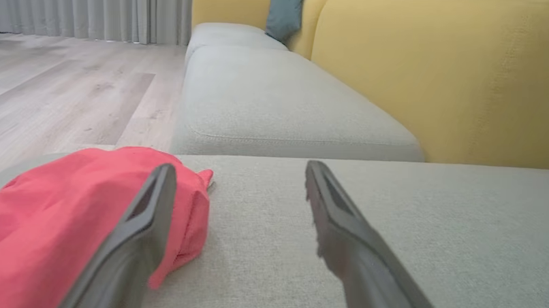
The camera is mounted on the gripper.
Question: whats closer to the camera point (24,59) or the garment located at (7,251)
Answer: The garment located at (7,251)

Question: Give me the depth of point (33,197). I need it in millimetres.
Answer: 266 millimetres

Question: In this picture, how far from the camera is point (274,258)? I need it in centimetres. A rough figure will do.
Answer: 31 centimetres

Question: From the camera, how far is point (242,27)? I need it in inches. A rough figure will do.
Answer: 92 inches

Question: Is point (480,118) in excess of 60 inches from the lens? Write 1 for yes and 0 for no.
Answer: 0

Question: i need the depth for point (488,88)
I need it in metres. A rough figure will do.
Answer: 0.69 metres

